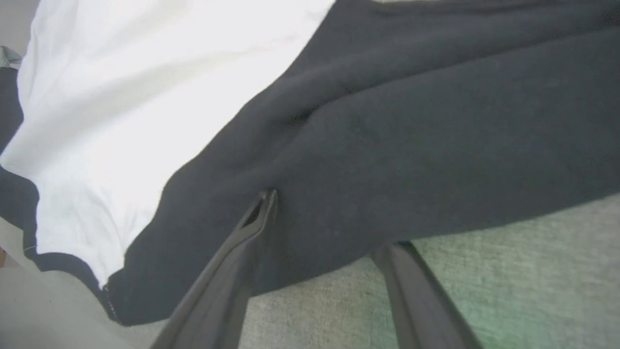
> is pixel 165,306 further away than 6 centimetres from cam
Yes
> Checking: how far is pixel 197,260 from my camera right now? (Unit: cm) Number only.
12.9
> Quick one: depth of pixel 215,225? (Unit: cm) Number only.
12.5
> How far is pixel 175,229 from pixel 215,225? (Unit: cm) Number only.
2.8
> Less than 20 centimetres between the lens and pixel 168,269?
Yes
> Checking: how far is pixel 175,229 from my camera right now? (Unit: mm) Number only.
134
